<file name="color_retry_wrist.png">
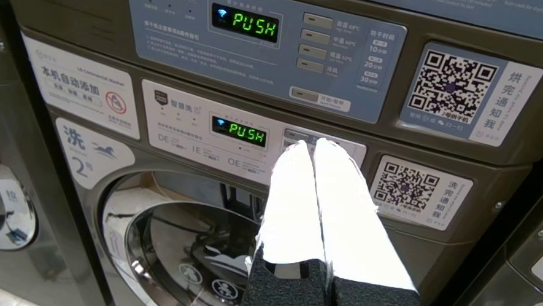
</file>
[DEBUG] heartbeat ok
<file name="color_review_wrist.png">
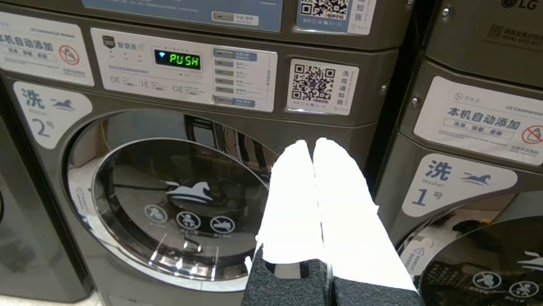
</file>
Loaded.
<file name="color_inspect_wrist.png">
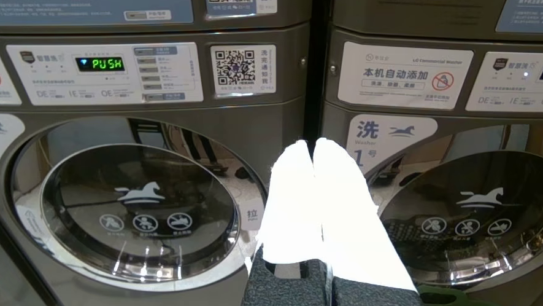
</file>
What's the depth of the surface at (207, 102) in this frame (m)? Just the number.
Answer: 0.670
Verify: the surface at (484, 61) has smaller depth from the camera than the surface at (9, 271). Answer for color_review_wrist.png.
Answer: Yep.
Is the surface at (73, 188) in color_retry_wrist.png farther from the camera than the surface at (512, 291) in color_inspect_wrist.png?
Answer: Nope.
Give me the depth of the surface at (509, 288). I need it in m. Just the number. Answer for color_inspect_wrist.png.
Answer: 0.994
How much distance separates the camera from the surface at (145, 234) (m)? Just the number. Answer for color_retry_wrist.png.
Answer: 0.733
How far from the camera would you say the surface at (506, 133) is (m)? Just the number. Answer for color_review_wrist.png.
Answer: 0.564
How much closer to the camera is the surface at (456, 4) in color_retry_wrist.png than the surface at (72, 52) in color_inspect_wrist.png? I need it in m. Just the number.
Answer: 0.280
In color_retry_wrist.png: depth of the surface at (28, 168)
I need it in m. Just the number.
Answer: 0.761
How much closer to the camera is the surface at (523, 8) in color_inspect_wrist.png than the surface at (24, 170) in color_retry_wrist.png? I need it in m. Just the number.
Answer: 0.229
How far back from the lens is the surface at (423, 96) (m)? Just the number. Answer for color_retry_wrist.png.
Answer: 0.378
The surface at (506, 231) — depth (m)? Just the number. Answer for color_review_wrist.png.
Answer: 0.695
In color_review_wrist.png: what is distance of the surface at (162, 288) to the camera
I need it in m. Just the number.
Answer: 1.044
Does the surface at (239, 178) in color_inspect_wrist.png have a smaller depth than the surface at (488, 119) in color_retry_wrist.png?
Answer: Nope.
